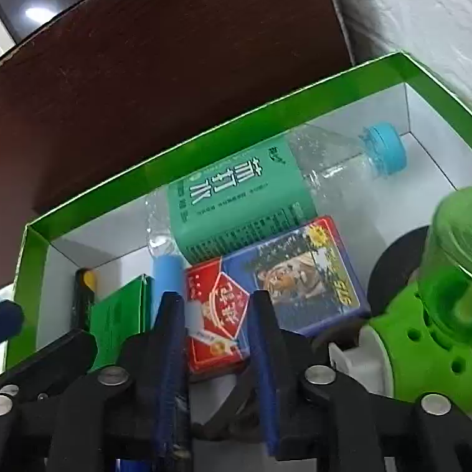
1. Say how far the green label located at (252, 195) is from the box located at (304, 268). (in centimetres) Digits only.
4.4
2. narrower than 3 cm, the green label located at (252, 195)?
nope
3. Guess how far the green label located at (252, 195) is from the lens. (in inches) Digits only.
7.4
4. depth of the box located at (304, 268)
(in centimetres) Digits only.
17.0
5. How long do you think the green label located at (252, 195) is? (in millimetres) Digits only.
71
